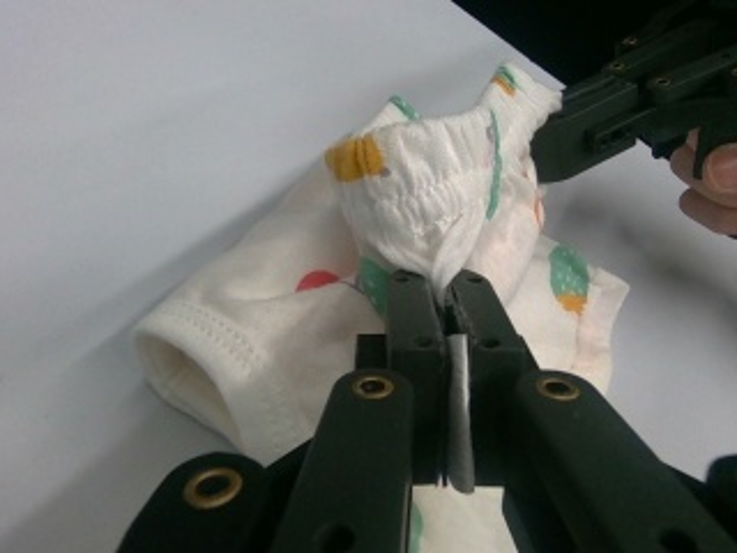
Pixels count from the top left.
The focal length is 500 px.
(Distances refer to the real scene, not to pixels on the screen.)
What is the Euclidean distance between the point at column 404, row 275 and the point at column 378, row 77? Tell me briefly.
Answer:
Close to 198 millimeters.
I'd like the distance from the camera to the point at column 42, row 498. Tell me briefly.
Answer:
Approximately 104 millimeters.
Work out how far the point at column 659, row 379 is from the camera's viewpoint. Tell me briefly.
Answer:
Around 208 millimeters.
